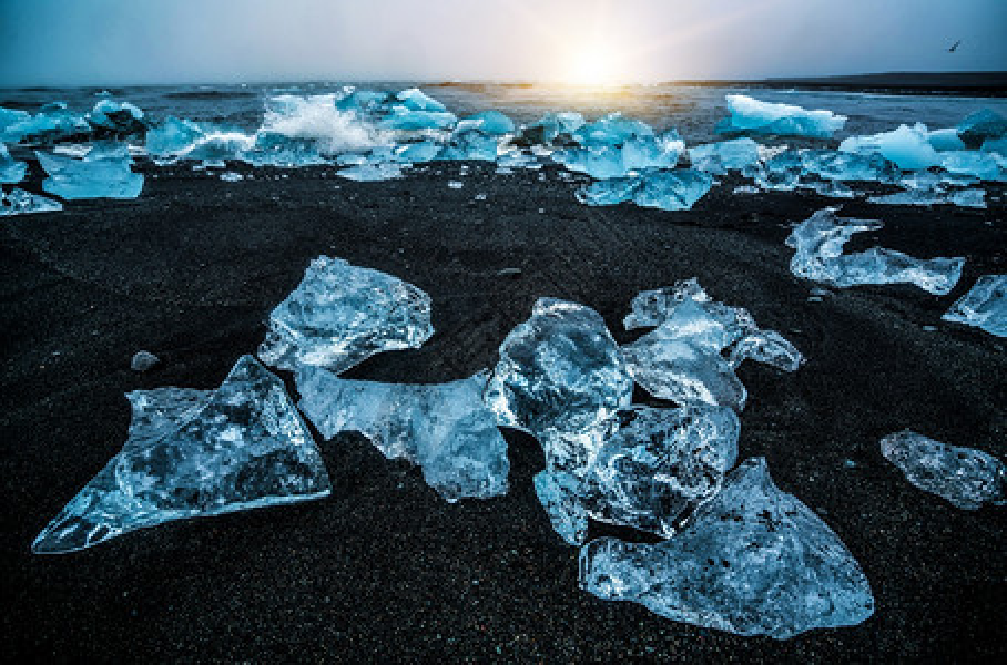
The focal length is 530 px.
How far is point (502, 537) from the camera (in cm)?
102.6
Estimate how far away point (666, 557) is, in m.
0.96
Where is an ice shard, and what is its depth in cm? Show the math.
Position in the image: (196, 462)
Edges: (32, 546), (300, 417)
Size in pixels = sqrt((300 - 32)^2 + (546 - 417)^2) = 297 px
True size: about 59.1 cm
Depth = focal length * true size / size in pixels = 530 * 59.1 / 297 = 105.5 cm
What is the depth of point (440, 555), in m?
0.99
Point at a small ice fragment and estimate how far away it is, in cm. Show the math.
Position in the image: (739, 566)
Edges: (582, 561), (861, 570)
Size in pixels = sqrt((861 - 582)^2 + (570 - 561)^2) = 279 px
True size: about 49.0 cm
Depth = focal length * true size / size in pixels = 530 * 49.0 / 279 = 93.1 cm
